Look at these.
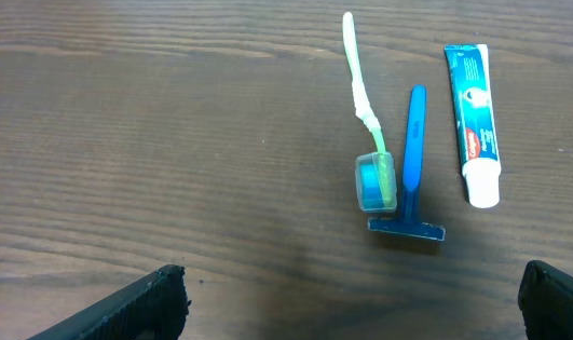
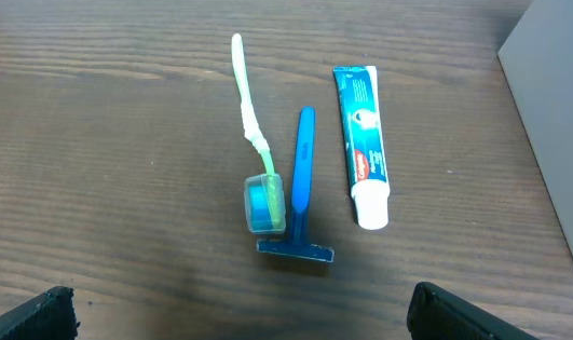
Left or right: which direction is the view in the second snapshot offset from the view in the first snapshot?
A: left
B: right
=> B
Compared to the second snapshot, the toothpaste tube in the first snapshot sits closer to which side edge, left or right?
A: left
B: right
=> B
